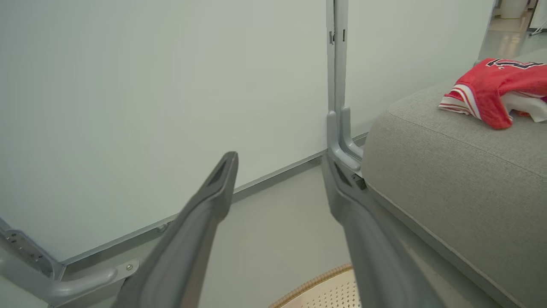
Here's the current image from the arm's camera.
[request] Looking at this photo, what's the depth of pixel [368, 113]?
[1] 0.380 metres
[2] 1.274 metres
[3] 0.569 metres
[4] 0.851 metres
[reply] [4]
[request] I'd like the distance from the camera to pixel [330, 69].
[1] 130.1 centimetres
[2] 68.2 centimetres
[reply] [2]
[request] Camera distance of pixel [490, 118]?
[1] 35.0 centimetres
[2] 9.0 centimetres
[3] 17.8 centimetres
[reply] [1]
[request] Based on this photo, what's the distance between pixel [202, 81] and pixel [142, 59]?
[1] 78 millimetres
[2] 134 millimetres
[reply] [2]
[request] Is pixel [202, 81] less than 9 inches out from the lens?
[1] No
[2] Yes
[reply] [1]
